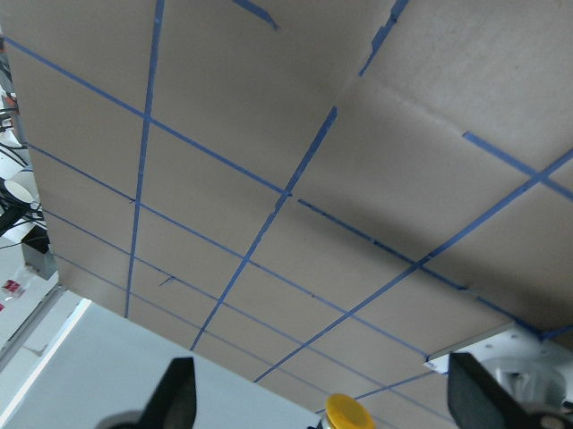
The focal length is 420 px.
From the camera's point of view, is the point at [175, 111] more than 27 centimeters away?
yes

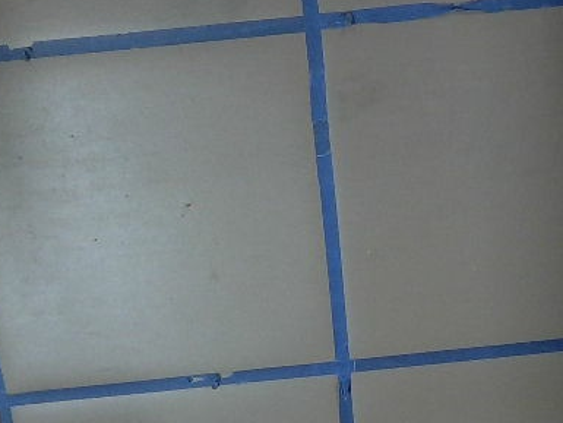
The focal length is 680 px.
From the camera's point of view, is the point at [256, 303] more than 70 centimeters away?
no

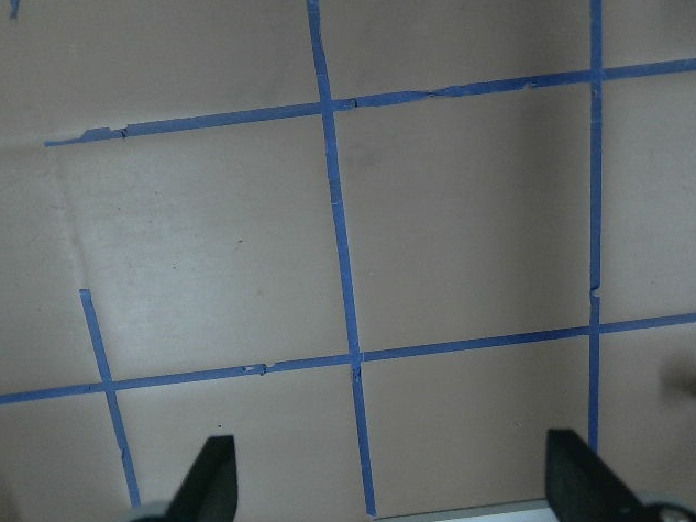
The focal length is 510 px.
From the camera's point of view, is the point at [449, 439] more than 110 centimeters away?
no

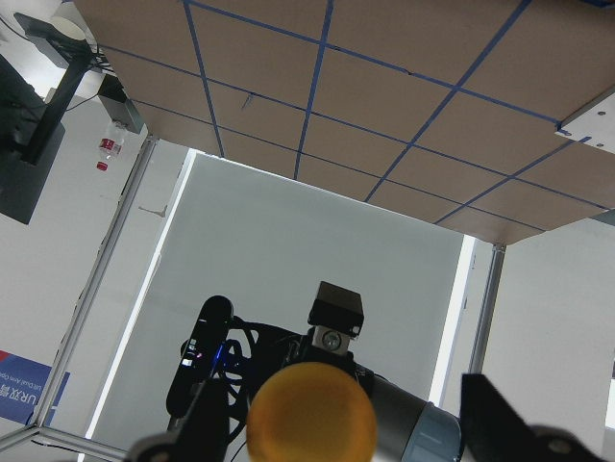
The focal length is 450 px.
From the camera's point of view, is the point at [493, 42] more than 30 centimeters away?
yes

